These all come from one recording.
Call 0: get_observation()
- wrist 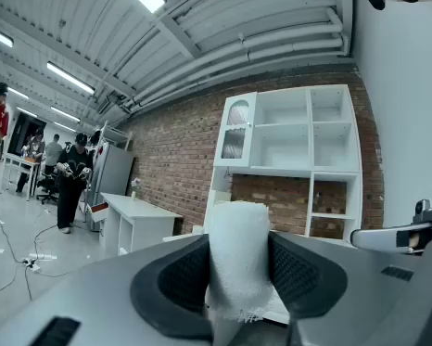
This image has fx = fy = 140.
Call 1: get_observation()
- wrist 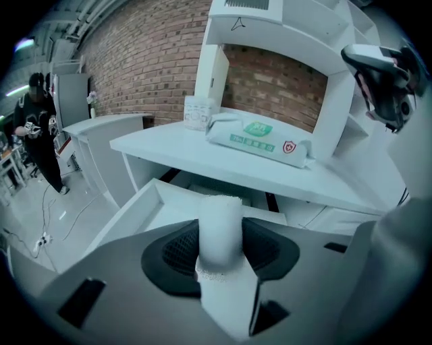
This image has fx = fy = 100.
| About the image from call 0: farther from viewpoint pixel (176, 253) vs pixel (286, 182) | pixel (286, 182) |
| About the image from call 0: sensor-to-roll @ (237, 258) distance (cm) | 7.7 |
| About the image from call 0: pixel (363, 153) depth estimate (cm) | 73.7 |
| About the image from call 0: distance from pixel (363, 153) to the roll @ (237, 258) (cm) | 132.7 |
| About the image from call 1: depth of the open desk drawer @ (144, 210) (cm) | 21.7 |
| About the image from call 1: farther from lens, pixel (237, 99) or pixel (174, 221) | pixel (237, 99) |
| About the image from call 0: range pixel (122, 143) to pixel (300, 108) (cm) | 329.2 |
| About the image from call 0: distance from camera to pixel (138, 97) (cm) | 227.9 |
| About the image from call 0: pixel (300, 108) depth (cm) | 101.4 |
